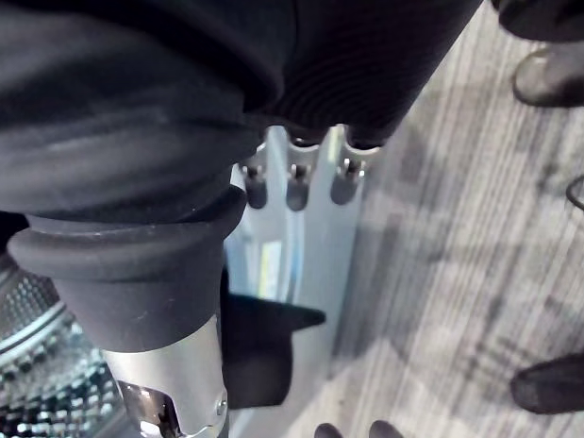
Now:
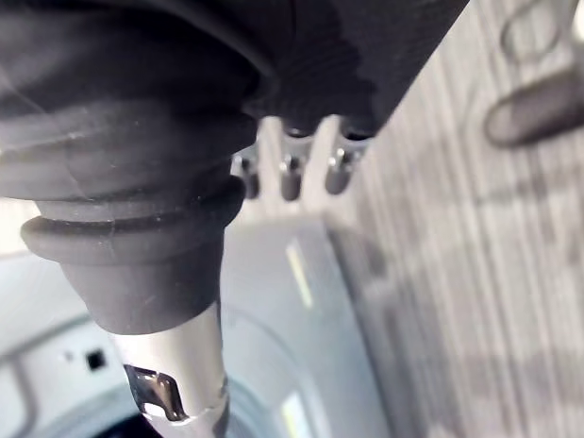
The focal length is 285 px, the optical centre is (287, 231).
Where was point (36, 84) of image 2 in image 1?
on the gripper
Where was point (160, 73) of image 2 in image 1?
on the gripper
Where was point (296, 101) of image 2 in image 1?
on the gripper
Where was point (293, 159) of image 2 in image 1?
on the gripper
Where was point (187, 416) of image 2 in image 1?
on the gripper
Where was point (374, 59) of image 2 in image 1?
on the gripper
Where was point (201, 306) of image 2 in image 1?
on the gripper
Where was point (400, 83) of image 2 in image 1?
on the gripper
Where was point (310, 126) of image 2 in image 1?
on the gripper
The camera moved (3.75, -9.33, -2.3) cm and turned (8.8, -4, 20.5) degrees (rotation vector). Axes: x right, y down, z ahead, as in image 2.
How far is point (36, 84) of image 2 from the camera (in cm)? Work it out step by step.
In image 1: it moves with the camera, so can't triangulate
Estimated depth ≈ 3.8 cm
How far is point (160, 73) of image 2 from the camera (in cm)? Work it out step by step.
In image 1: it moves with the camera, so can't triangulate
Estimated depth ≈ 4.0 cm
